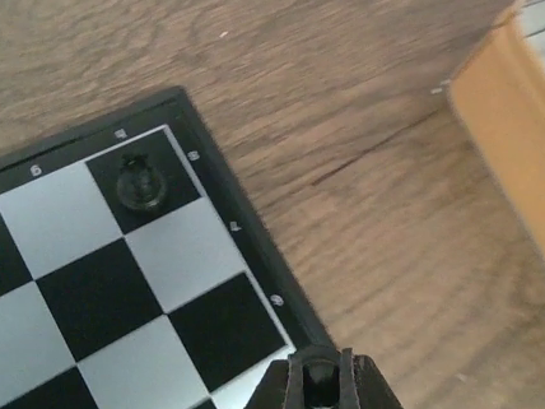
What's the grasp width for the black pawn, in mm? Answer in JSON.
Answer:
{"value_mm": 16}
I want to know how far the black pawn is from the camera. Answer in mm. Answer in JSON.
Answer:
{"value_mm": 163}
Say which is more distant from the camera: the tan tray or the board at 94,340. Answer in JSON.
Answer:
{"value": "tan tray"}
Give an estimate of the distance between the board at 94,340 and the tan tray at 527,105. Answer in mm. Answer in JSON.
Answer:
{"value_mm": 185}
